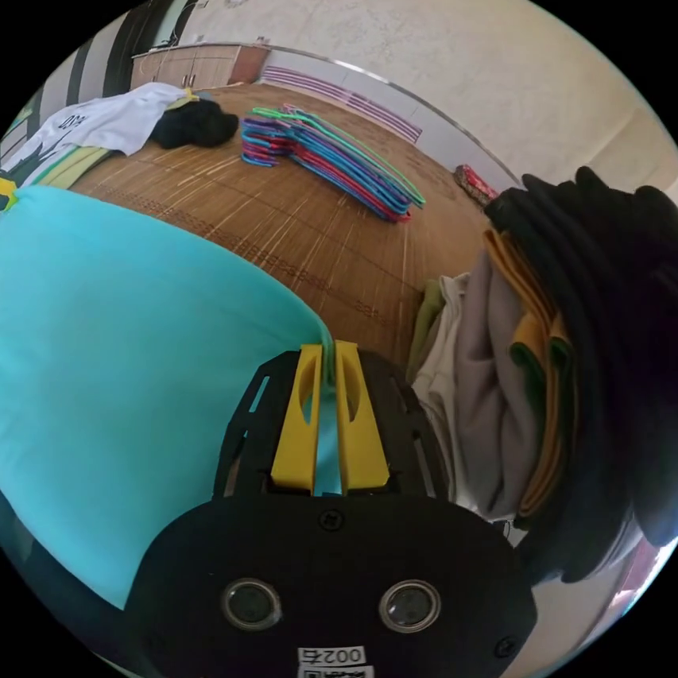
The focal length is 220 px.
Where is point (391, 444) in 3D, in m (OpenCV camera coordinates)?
(0.018, 0.035, 0.068)

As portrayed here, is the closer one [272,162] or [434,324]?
[434,324]

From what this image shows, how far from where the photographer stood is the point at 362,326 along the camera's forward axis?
28.4 centimetres

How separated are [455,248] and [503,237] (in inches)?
17.63

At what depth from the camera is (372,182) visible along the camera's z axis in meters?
0.37

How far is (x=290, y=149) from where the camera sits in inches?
14.47

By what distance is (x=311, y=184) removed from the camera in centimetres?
39.3

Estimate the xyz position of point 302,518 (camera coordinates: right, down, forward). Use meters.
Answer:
(-0.009, 0.043, 0.043)

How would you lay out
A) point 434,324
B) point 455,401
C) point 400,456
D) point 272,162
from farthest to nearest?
point 272,162
point 434,324
point 455,401
point 400,456

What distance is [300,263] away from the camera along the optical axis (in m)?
0.28

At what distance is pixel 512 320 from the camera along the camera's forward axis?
0.530ft

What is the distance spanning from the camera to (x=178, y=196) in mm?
237

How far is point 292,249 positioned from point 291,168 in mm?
272

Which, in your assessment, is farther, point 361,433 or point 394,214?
point 394,214

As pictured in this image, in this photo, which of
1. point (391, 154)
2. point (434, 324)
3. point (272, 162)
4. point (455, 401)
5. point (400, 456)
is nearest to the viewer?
point (400, 456)

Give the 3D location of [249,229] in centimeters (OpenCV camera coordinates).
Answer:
(-12.1, -15.0, 26.8)

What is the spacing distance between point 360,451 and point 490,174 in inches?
95.24

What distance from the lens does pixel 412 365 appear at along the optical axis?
26.4 centimetres

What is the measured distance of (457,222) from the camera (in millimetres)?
758

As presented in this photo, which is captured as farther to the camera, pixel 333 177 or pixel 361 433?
pixel 333 177

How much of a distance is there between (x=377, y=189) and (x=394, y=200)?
1.88 inches

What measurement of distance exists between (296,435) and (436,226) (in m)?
0.72

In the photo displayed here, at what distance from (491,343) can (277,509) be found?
234mm
